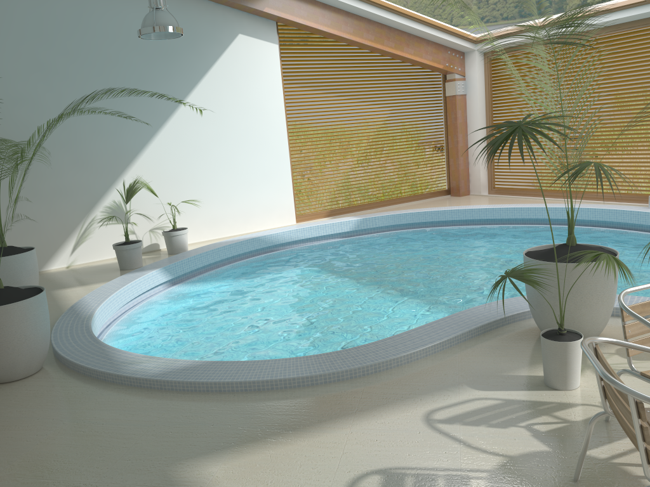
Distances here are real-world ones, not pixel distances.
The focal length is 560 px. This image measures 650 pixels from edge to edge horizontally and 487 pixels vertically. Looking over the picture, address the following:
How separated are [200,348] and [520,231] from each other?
20.4 feet

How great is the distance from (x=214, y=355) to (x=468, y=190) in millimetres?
8709

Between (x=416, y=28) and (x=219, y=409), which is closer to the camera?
(x=219, y=409)

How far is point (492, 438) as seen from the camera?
3034 mm

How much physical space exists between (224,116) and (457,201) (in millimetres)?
5114

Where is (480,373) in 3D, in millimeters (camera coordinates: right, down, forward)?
(1057, 881, 3819)

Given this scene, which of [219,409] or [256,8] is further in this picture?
[256,8]

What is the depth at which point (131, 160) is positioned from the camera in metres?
8.91

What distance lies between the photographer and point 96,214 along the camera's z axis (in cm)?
874

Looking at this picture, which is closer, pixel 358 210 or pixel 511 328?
pixel 511 328

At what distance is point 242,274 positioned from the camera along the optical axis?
27.0 feet

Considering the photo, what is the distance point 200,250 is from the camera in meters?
8.57

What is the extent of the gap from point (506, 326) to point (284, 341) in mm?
2074

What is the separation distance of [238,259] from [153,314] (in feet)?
8.66

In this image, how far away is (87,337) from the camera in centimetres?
505

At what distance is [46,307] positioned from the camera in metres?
4.52

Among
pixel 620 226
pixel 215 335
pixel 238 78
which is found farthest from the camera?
pixel 238 78

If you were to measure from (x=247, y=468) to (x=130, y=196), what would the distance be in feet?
20.1

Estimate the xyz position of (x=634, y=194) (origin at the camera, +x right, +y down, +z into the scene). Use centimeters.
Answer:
(547, -87, 995)

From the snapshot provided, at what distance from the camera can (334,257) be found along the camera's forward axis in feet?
29.1

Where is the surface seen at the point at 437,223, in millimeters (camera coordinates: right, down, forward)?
(2100, -375, 10552)

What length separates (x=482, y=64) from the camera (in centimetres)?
1186

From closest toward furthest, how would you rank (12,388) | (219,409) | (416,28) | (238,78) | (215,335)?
1. (219,409)
2. (12,388)
3. (215,335)
4. (238,78)
5. (416,28)
